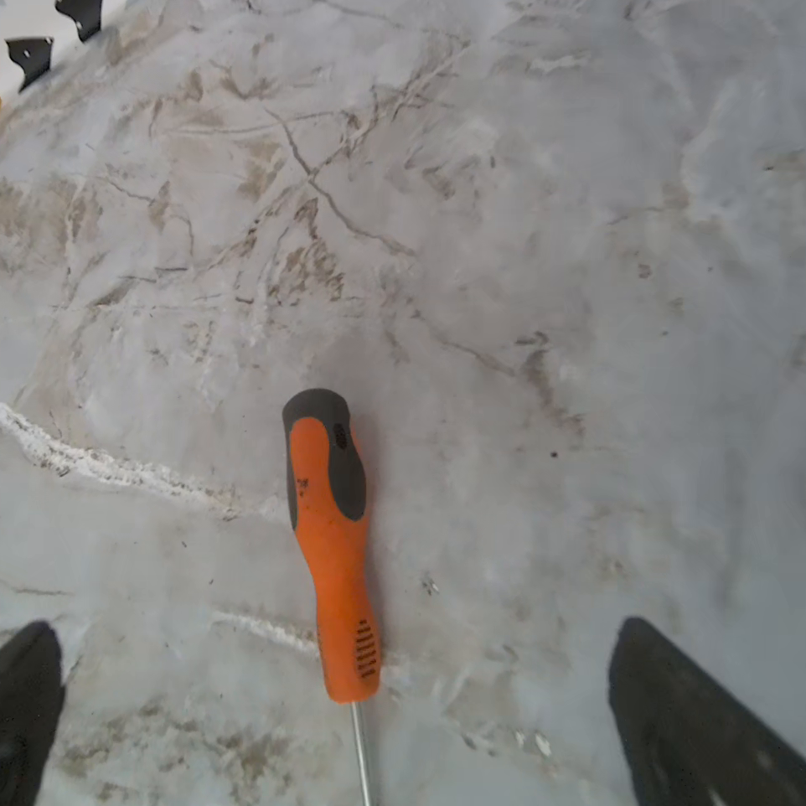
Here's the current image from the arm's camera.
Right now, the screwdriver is 7 cm from the gripper tips.
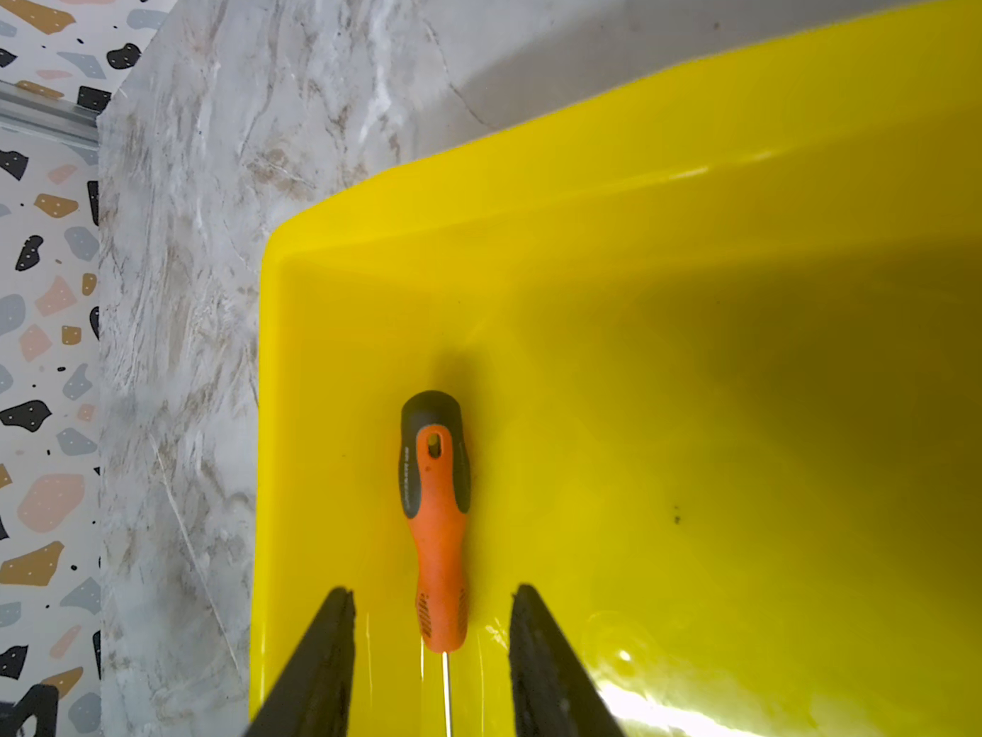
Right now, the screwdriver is 7 cm from the gripper tips.
